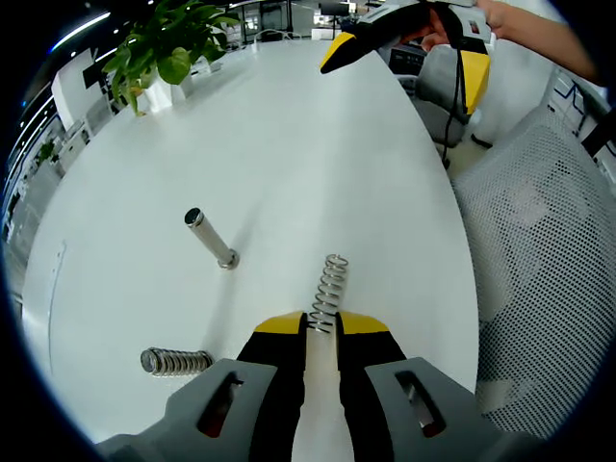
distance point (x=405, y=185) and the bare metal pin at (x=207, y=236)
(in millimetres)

about 179 mm

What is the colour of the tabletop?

White

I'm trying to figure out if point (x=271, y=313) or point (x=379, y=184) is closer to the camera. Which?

point (x=271, y=313)

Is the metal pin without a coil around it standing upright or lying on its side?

The pin is standing upright on the table.

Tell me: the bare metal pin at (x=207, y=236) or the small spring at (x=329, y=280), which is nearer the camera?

the bare metal pin

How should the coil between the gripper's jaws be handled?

It should be held with gentle pressure so that its thin wire is not bent or crushed.

